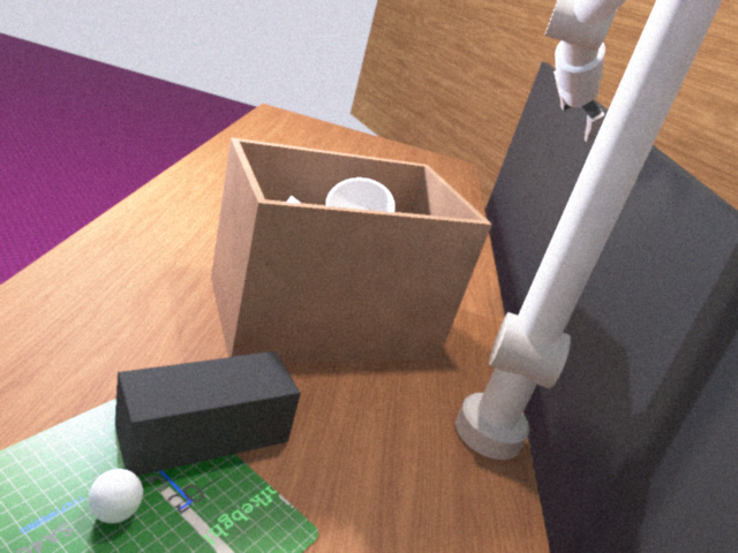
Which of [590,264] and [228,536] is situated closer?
[228,536]

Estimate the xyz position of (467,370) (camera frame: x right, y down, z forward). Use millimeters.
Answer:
(142, 135, 827)

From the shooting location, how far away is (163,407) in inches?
20.65

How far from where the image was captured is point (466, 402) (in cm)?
70.6

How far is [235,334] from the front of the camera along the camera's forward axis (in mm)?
687

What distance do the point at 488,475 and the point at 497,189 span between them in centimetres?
125.4

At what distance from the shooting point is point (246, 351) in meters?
0.706

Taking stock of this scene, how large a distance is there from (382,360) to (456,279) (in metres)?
0.152

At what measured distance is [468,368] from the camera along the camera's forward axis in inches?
32.78

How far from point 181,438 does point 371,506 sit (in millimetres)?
200

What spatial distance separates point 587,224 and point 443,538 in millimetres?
342

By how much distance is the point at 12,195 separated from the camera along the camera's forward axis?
8.228ft

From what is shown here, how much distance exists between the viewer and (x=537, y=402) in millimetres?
952

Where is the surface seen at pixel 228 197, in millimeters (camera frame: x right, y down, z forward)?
(-185, -104, 757)

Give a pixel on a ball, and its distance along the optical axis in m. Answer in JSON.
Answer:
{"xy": [115, 495], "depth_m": 0.474}

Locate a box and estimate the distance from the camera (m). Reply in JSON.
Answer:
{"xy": [203, 410], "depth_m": 0.534}

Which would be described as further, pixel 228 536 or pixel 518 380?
pixel 518 380

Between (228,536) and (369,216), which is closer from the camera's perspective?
(228,536)

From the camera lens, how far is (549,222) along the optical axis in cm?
116.4
